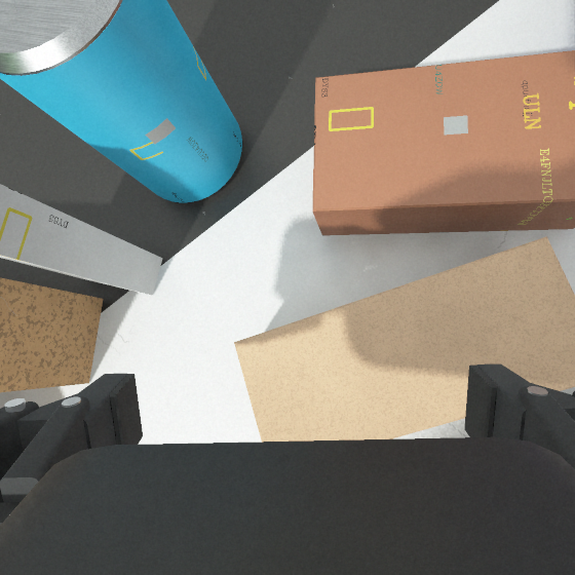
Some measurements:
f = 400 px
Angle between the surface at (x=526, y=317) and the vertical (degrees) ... 90
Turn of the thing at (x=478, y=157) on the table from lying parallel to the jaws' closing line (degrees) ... 3
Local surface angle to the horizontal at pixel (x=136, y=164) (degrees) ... 90
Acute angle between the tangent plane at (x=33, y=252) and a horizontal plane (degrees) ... 90
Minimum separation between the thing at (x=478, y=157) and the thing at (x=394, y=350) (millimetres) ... 13
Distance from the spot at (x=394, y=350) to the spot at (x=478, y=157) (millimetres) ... 89
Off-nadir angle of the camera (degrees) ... 15
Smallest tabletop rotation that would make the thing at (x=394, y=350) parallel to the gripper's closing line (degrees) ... 16
